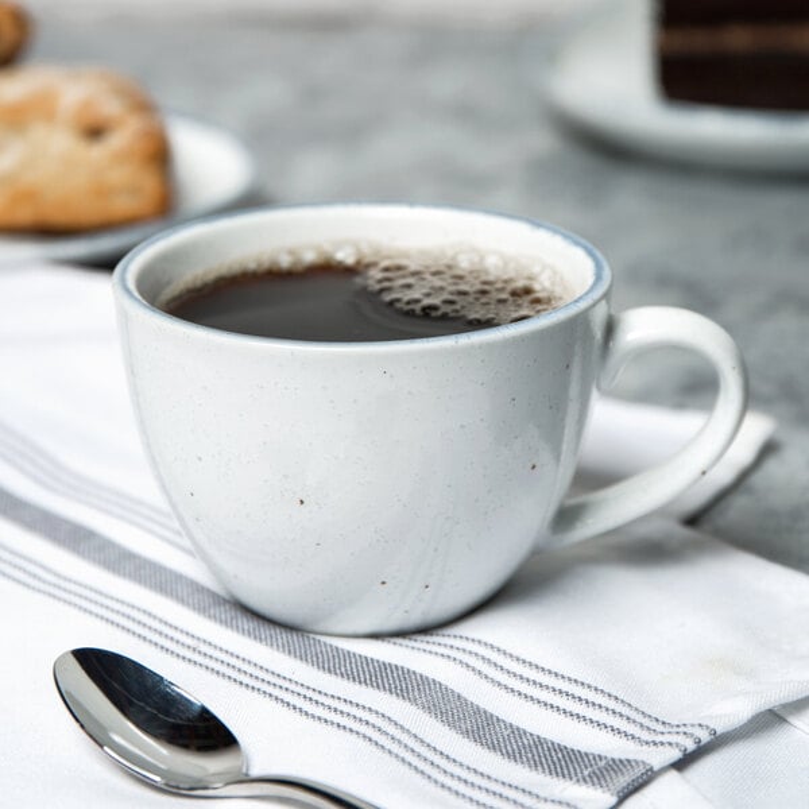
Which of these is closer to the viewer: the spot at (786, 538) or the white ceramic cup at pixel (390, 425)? The white ceramic cup at pixel (390, 425) is closer to the camera.
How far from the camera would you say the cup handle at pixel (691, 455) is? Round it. About 39 centimetres.
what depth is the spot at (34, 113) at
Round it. Estimated at 59 centimetres.
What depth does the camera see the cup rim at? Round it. The cup rim sits about 35 centimetres away.
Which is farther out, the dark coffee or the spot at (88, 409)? My answer is the spot at (88, 409).
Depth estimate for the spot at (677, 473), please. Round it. Approximately 39 centimetres.
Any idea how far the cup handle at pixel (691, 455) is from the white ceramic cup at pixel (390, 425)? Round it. They're about 7 centimetres apart.
